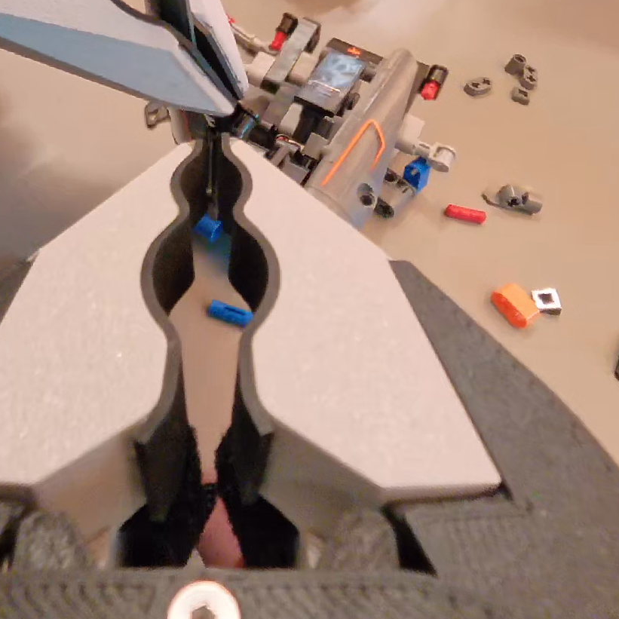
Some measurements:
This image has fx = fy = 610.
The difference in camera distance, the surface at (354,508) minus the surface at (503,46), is -25.4 centimeters.
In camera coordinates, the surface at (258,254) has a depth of 9.9 centimeters.
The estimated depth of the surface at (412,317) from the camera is 8.9 centimeters.
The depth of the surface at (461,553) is 6.6 centimeters.
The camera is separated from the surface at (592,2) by 37.8 centimeters.
